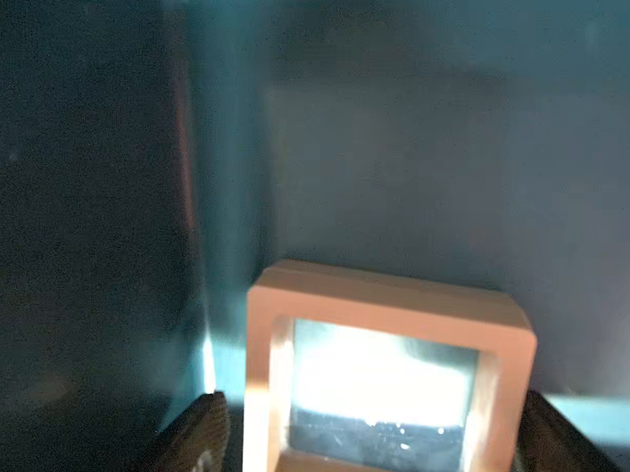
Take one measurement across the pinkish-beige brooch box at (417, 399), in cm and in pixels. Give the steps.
Real size ≈ 7.1 cm
Edge pixels: (245, 395), (524, 402)
Apparent size = √((524 − 245)² + (402 − 395)²) = 279 px
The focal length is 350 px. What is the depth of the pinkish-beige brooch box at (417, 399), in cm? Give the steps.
Depth = focal length × real size / apparent size = 350 × 7.1 / 279 = 8.9 cm
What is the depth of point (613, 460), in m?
0.105
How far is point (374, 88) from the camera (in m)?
0.096
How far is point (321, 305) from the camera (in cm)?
8.6
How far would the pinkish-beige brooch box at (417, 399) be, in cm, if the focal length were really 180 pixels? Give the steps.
Depth = focal length × real size / apparent size = 180 × 7.1 / 279 = 4.6 cm
